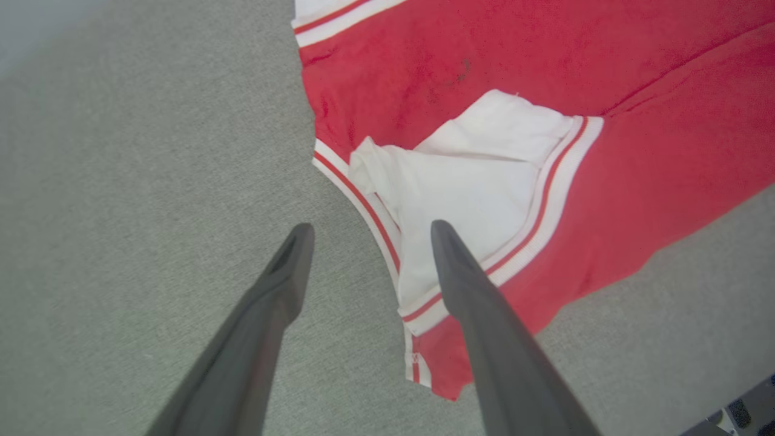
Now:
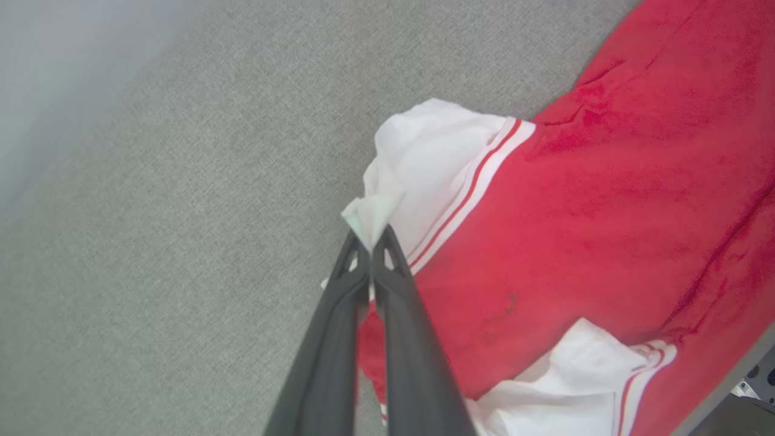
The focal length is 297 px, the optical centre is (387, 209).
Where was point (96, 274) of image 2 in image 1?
[130, 103]
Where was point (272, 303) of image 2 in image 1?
[305, 155]
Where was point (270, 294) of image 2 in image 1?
[305, 146]
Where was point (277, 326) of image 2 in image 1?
[305, 179]
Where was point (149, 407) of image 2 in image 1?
[152, 243]
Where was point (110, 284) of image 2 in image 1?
[142, 114]
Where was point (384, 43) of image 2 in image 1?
out of view
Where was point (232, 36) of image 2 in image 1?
out of view
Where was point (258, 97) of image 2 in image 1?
out of view
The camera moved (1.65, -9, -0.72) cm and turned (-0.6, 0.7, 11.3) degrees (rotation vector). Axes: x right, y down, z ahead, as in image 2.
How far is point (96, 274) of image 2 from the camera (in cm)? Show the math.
In image 1: (130, 103)
Lens distortion: too large to triangulate
Depth by eye ≈ 21.3 cm
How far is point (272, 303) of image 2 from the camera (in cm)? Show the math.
In image 1: (305, 155)
Lens distortion: small
Without the rotation = (305, 155) rotated by (0.6, -0.7, -11.3) degrees = (292, 169)
Parallax in y = 169 - 303 = -134 px
Pixels from centre = 169 - 209 = -40 px
Depth = (focal length × move down - pixels from centre × move ahead) / parallax = (297 × (-9) - (-40) × (-0.72)) / (-134) = (-2673 - 28.8) / (-134) = -2701.8 / (-134) = 20.2 cm
